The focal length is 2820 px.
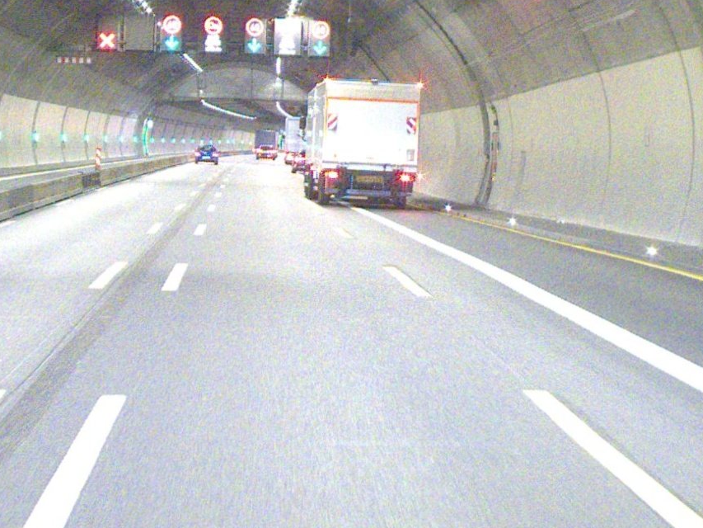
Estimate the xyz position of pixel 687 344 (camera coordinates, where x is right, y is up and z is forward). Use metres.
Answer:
(2.55, -0.61, 21.48)

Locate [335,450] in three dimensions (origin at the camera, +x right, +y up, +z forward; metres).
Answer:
(-0.08, -0.90, 13.81)

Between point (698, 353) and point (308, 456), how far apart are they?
725 cm

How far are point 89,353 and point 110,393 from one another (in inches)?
116

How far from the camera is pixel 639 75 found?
52377mm

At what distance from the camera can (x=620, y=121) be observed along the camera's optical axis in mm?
56199

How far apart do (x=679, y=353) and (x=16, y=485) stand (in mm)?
8887

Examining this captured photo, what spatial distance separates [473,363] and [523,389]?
7.02 ft

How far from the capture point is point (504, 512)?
38.1 ft

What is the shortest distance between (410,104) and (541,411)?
58209 mm

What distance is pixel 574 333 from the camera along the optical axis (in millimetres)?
22552

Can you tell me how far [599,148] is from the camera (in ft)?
196

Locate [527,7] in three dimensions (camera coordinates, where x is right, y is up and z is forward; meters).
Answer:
(3.98, 5.81, 64.17)

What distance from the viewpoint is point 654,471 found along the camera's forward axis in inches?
518

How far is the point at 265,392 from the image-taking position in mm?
17041

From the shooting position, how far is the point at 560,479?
1285cm

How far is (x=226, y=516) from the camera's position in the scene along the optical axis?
11393 millimetres
